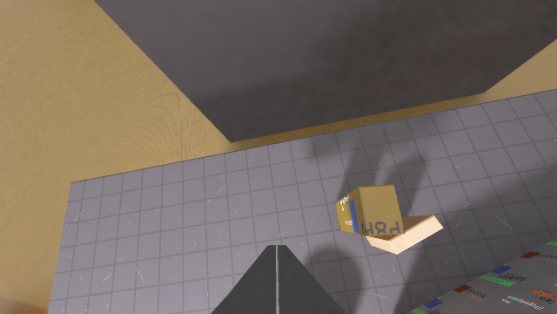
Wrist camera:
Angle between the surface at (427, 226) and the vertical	89 degrees
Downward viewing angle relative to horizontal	71 degrees
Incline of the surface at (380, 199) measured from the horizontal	0 degrees
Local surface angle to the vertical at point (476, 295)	0 degrees
